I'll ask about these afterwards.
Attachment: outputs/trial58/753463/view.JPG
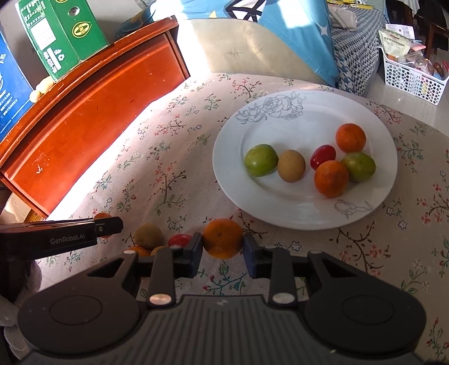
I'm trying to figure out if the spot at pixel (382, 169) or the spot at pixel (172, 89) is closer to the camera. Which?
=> the spot at pixel (382, 169)
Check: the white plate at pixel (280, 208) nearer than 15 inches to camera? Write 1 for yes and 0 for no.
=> 1
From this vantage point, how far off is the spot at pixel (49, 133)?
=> 10.6 inches
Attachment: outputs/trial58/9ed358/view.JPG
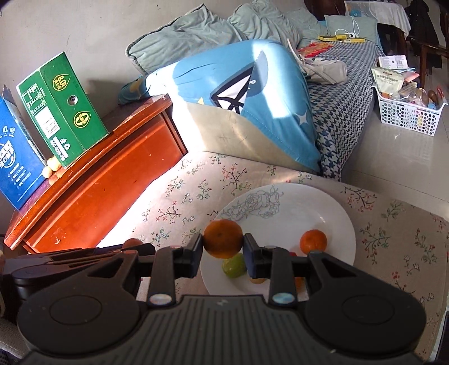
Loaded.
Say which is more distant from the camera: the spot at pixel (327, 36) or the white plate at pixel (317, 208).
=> the spot at pixel (327, 36)
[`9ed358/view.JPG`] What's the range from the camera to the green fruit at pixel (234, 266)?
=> 9.3 inches
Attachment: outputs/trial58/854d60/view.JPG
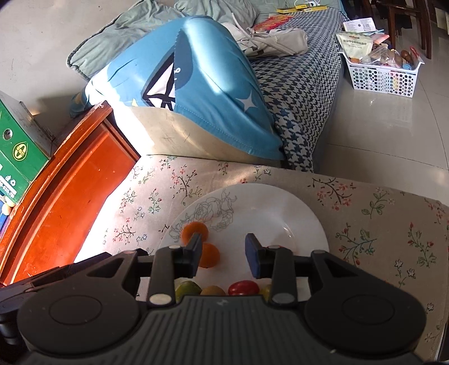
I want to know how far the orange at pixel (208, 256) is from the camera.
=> 8.7 inches
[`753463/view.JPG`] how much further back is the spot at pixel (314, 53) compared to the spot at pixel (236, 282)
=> 3.2 inches
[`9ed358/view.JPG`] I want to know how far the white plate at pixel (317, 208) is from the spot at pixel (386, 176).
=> 26.1 inches
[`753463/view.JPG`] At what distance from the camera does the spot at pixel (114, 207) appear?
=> 10.1 inches
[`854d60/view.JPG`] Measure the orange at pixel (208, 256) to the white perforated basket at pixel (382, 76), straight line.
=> 41.8 inches
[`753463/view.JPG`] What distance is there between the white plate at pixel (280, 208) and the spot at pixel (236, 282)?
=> 2.9 inches
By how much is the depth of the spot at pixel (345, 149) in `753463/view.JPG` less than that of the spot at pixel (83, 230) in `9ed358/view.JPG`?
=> 7.9 inches
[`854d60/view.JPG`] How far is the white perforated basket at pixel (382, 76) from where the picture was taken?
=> 25.6 inches
